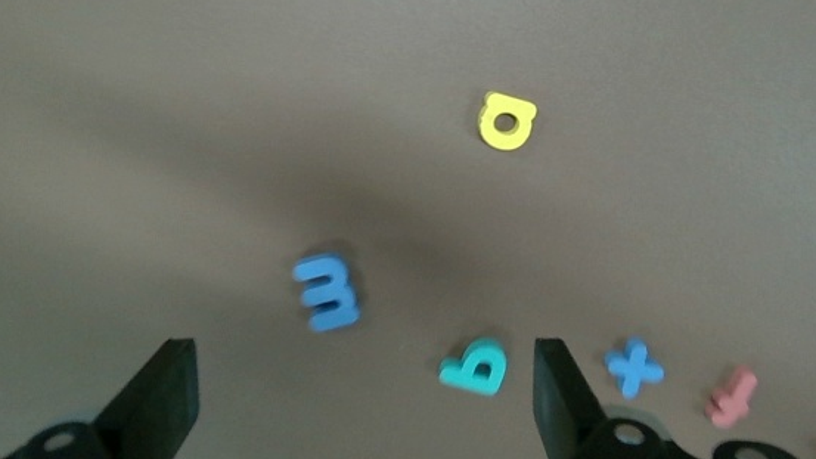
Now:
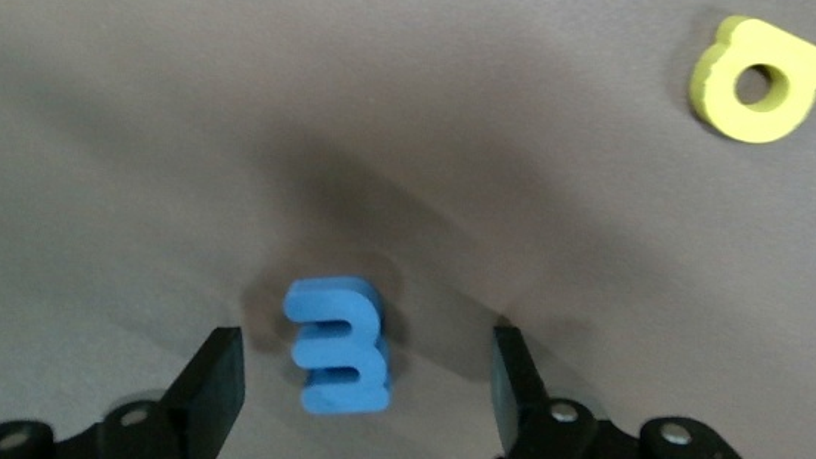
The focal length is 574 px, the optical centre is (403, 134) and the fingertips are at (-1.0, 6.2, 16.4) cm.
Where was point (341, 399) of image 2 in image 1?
[330, 320]
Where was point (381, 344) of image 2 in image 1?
[349, 284]
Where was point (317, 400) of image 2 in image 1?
[317, 324]
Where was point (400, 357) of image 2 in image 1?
[362, 291]
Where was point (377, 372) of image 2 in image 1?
[348, 301]
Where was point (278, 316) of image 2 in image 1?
[290, 280]
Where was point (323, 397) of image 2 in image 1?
[320, 321]
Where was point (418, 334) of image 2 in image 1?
[370, 276]
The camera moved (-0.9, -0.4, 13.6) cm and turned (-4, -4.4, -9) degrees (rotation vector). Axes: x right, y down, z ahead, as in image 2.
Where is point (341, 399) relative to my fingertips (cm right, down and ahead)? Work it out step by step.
Same point in image 1: (330, 320)
Lens distortion: small
Corrected for the turn = (330, 320) rotated by (4, 4.4, 9) degrees = (351, 266)
Shift in y = 266 - 399 = -133 px
Pixels from centre = 266 - 134 = 132 px
Depth = (focal length × move down - pixels from centre × move ahead) / shift = (574 × (-0.4) - 132 × 13.6) / (-133) = (-229.6 - 1795.2) / (-133) = -2024.8 / (-133) = 15.2 cm
Right of the camera = (x - centre x) × depth / focal length = (341 - 403) × 15.2 / 574 = -1.6 cm
Down from the camera = (y - centre y) × depth / focal length = (399 - 134) × 15.2 / 574 = 7.0 cm
Offset = (right, down, depth) - fingertips = (-1.6, 7.0, 15.2) - (-1.0, 6.2, 16.4) = (-0.6, 0.8, -1.2) cm
Is that point where the fingertips would close? yes
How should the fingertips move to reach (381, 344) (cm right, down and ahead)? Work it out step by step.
Same point in image 1: (349, 284)
Lens distortion: small
Corrected for the turn = (349, 284) rotated by (4, 4.4, 9) degrees = (374, 235)
Shift in y = 235 - 344 = -109 px
Pixels from centre = 235 - 134 = 101 px
Depth = (focal length × move down - pixels from centre × move ahead) / shift = (574 × (-0.4) - 101 × 13.6) / (-109) = (-229.6 - 1373.6) / (-109) = -1603.2 / (-109) = 14.7 cm
Right of the camera = (x - centre x) × depth / focal length = (381 - 403) × 14.7 / 574 = -0.6 cm
Down from the camera = (y - centre y) × depth / focal length = (344 - 134) × 14.7 / 574 = 5.4 cm
Offset = (right, down, depth) - fingertips = (-0.6, 5.4, 14.7) - (-1.0, 6.2, 16.4) = (0.4, -0.8, -1.7) cm
Is that point where the fingertips would close? yes
